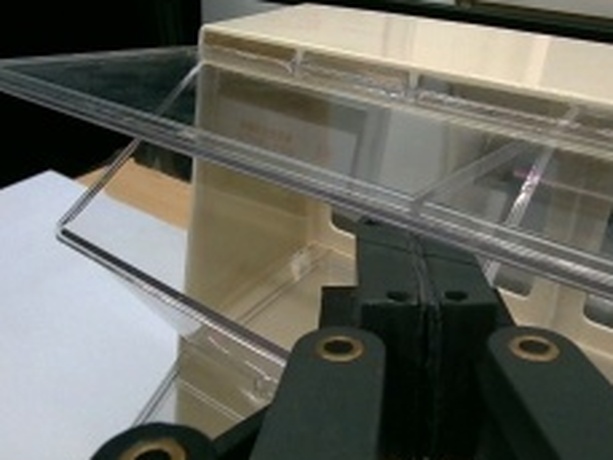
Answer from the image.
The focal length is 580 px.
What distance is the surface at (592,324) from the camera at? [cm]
23.4 cm
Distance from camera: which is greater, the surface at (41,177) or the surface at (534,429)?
the surface at (41,177)
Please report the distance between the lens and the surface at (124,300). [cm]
49.1 cm
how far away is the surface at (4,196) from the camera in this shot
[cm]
65.2 cm
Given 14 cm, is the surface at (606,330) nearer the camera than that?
no
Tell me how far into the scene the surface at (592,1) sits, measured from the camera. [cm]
111.3 cm
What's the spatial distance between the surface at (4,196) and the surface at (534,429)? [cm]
69.0 cm
